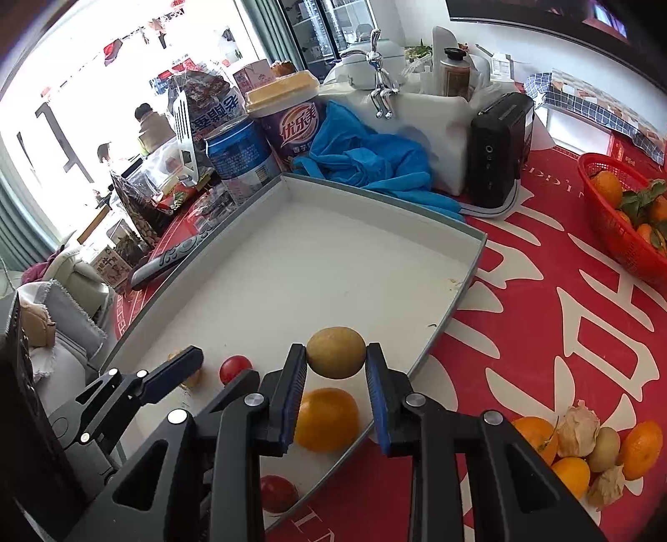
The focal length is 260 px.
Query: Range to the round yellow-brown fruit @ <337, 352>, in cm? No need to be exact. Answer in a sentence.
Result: The estimated depth of the round yellow-brown fruit @ <337, 352> from the camera is 11 centimeters.
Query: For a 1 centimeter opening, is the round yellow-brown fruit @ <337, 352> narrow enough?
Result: No
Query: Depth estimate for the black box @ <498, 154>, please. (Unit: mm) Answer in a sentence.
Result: The camera sees the black box @ <498, 154> at a depth of 148 millimeters.
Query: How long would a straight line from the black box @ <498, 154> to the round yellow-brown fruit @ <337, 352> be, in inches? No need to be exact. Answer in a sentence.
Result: The vector from the black box @ <498, 154> to the round yellow-brown fruit @ <337, 352> has a length of 7 inches.
